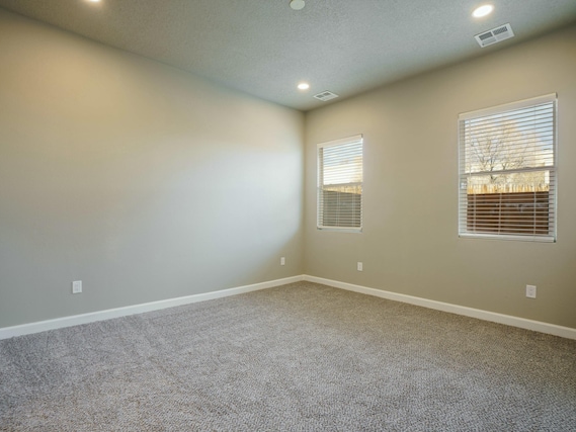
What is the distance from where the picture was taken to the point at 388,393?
2.02m

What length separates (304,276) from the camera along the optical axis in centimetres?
539

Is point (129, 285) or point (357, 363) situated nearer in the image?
point (357, 363)

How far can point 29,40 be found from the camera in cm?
290

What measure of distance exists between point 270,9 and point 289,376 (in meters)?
2.90

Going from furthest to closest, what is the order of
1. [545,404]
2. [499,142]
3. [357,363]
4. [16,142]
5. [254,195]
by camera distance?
[254,195] → [499,142] → [16,142] → [357,363] → [545,404]

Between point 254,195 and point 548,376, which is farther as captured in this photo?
point 254,195

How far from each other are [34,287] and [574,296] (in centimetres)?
489

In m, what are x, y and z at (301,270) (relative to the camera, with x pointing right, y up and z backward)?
(0.22, -0.91, -5.40)

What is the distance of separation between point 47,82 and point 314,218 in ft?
12.3

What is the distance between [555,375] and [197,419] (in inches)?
94.0

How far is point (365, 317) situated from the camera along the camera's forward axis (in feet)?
11.5

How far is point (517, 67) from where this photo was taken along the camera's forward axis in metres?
3.22

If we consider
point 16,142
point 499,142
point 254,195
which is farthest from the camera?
point 254,195

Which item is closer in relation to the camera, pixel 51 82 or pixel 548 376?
pixel 548 376

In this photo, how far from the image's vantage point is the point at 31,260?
2.92 m

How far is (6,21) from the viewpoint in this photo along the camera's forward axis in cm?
278

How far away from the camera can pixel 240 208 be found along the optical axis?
4.52 m

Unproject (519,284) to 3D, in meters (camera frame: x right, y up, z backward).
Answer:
(2.29, -0.68, -3.22)

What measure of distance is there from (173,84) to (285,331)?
3.09m

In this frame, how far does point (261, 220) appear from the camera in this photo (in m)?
4.78

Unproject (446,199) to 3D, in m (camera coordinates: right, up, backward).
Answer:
(1.83, 0.19, -3.73)

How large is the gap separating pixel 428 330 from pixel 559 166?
6.33 ft
